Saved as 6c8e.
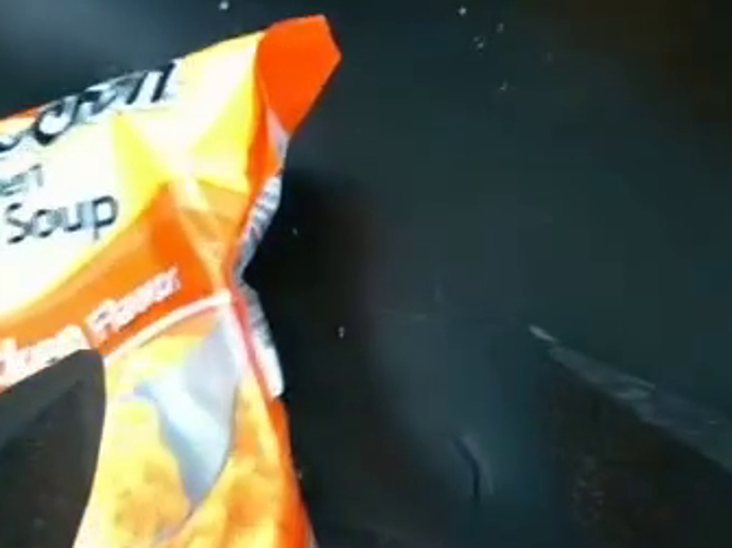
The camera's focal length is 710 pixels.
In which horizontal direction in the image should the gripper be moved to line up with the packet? left
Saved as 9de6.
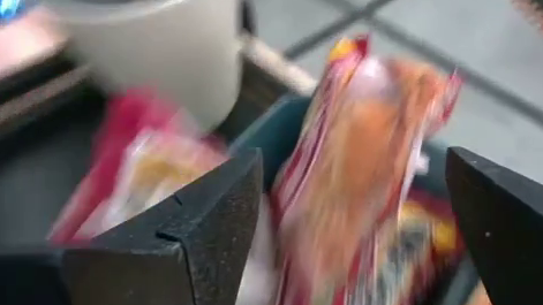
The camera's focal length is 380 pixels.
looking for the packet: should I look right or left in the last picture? right
